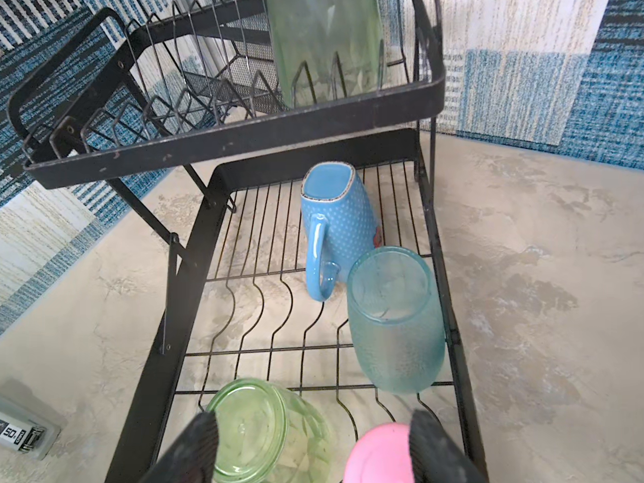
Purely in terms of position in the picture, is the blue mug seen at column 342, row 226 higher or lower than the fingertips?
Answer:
higher
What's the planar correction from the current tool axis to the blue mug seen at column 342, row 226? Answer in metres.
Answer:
right 0.026 metres / down 0.041 metres
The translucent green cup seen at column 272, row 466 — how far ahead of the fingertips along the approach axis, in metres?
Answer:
0.074 metres
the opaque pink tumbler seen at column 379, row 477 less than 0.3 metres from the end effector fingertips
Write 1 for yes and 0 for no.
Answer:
1
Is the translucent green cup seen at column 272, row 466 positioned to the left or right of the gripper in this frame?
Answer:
left
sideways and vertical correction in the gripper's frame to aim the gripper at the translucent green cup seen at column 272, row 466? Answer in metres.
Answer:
left 0.027 metres / down 0.133 metres
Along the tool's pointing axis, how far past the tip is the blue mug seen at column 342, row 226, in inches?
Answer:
9.1 inches
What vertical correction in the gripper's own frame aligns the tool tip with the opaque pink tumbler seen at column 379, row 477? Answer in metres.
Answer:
down 0.099 metres
